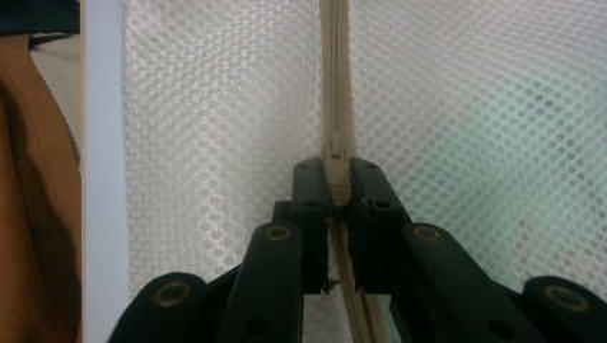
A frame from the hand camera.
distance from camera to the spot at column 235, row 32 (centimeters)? 11.8
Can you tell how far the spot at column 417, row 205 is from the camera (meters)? 0.110
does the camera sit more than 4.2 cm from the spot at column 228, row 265 yes
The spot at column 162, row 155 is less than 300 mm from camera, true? yes
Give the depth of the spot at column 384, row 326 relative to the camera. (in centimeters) 8.8
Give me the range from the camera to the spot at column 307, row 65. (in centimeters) 11.5
